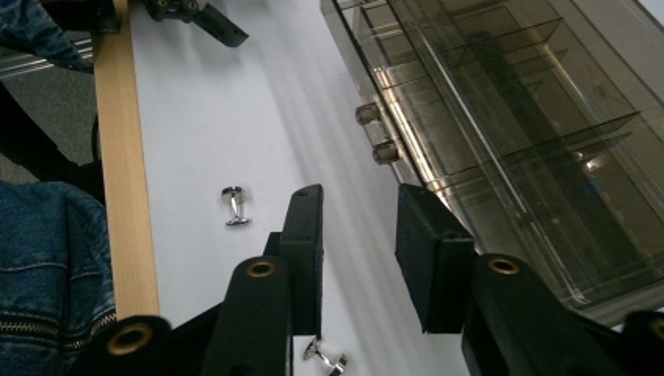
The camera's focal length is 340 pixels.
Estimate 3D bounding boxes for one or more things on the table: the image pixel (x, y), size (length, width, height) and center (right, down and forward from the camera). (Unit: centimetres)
1. silver metal cufflink: [234, 196], [2.4, 1.5, 1.7], [-7.2, 1.4, 25.0] cm

